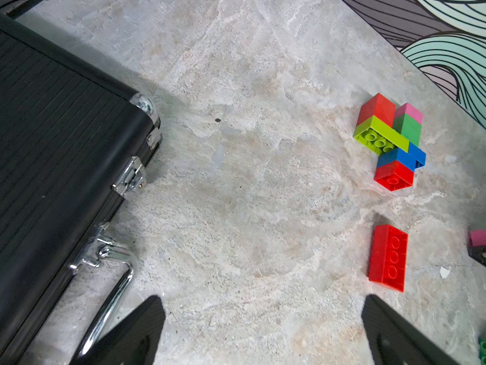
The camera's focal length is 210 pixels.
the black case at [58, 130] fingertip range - 15 cm
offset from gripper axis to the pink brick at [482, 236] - 34 cm right, 13 cm down
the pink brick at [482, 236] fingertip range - 41 cm
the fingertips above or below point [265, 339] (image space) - above
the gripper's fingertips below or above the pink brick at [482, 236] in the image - below
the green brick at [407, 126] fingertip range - 31 cm
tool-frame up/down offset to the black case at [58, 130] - 6 cm up
